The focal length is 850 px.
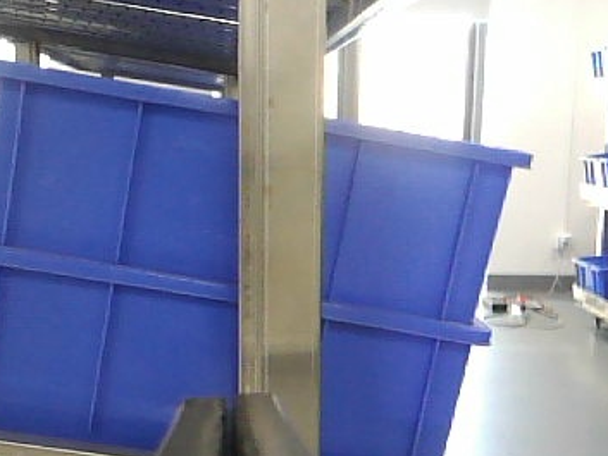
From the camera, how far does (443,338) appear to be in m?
0.755

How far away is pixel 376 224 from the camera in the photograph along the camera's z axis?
2.476 ft

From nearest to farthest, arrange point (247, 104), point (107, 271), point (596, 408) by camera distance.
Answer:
point (247, 104) < point (107, 271) < point (596, 408)

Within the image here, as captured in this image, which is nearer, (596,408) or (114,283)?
(114,283)

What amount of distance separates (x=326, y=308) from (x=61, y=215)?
24.4 centimetres

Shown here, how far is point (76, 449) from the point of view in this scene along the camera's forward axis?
710 millimetres

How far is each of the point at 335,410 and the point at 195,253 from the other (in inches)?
7.46

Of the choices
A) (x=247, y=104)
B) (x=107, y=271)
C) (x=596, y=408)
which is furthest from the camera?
(x=596, y=408)

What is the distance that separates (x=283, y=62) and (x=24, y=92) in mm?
233

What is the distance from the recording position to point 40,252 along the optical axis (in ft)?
2.364

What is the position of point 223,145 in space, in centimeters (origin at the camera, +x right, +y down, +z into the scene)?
(-6.9, -7.1, 73.5)

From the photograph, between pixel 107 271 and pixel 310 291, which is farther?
pixel 107 271

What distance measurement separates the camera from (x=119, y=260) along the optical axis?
0.739m

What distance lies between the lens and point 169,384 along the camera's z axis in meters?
0.754

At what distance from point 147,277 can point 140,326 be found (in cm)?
4.8

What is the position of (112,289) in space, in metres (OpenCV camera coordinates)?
(-0.166, 0.054, 0.735)

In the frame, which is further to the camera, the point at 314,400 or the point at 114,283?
the point at 114,283

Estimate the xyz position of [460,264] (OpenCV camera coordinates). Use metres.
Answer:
(0.136, 0.032, 0.764)

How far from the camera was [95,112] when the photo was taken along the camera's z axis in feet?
2.369

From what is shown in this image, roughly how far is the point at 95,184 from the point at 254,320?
0.192 m

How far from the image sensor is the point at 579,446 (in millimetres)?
3053

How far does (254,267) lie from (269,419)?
1.798ft

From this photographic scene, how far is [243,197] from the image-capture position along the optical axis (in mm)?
651
